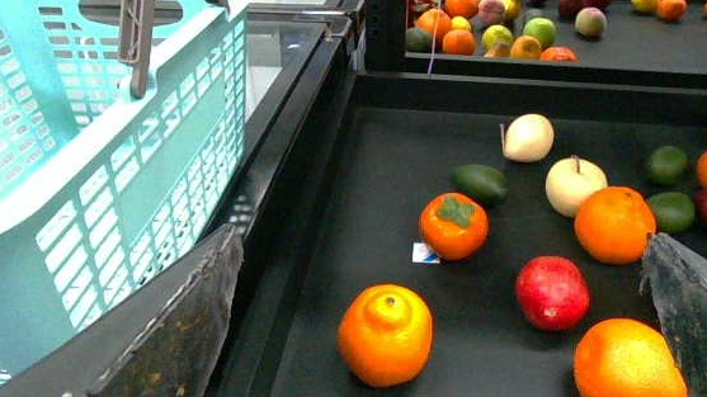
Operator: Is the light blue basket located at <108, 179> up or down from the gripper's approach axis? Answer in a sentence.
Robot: For pointing at the light blue basket located at <108, 179>, the required vertical shift in the gripper frame is down.
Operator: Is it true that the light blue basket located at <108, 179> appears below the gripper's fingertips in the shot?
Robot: No.
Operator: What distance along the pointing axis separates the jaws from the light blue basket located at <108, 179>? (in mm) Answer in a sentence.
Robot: The light blue basket located at <108, 179> lies ahead of the gripper tips, along the gripper axis, by 156 millimetres.
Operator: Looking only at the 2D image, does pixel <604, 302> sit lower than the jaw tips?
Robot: Yes.
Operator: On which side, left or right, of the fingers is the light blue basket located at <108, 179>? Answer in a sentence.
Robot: In the photo, the light blue basket located at <108, 179> is found to the left of the gripper.
